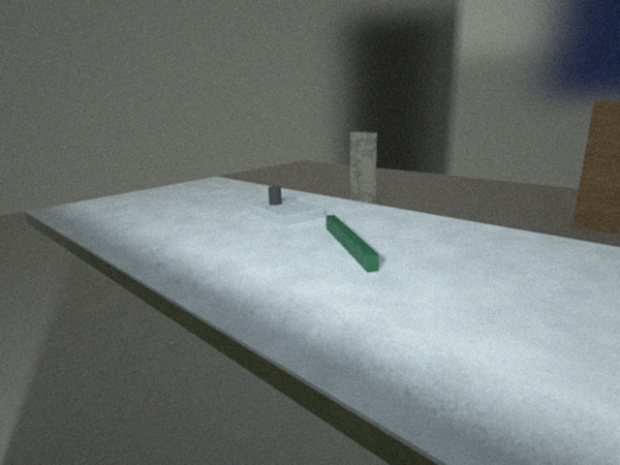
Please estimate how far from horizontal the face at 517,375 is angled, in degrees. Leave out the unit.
0

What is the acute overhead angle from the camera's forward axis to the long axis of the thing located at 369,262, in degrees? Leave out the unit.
13

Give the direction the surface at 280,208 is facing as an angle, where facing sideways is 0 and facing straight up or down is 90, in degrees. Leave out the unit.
88

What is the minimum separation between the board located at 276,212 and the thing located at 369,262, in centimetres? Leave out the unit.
6

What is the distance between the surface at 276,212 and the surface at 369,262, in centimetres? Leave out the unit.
29

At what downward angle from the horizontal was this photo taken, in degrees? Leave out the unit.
18

